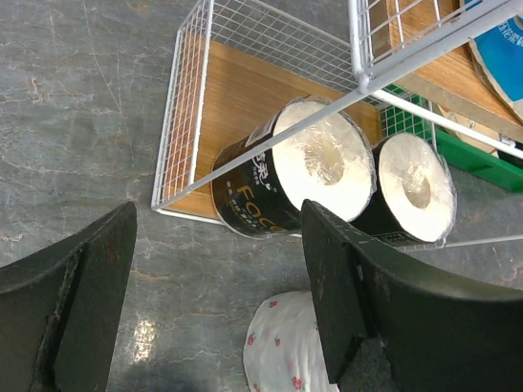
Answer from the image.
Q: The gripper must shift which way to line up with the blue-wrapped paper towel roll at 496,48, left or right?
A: right
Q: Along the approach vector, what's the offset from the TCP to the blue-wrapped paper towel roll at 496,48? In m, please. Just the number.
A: 0.048
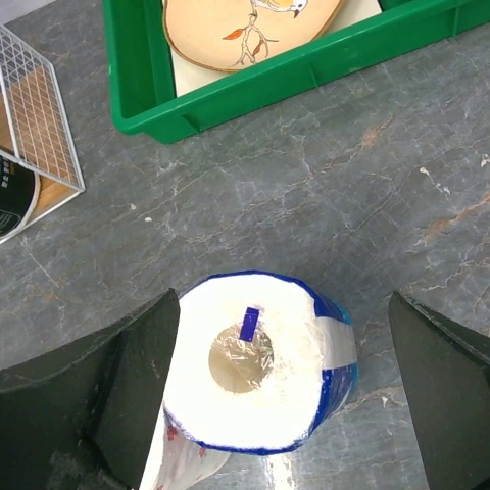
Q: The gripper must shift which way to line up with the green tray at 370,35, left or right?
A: right
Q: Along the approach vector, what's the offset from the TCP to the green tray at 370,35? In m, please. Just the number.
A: 0.249
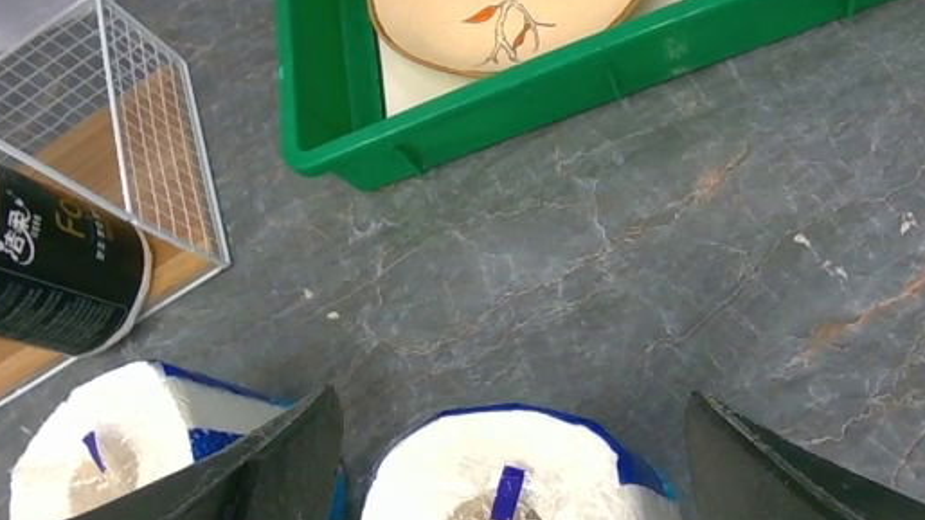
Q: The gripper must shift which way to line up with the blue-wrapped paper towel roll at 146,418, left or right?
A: left
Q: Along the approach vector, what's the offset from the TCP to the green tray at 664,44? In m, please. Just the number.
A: 0.254
